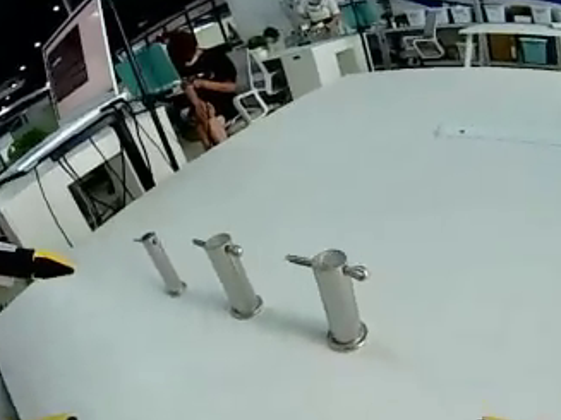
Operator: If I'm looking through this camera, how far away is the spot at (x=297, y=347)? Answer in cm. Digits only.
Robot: 22.6
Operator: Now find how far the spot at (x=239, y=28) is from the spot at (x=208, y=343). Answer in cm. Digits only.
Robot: 647.3
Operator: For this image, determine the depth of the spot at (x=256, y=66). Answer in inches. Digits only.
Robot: 139.4
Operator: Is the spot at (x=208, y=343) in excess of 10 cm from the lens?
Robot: yes
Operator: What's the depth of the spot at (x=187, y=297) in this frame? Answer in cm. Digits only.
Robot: 31.0
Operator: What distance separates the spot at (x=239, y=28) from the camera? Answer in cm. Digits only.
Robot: 578.0
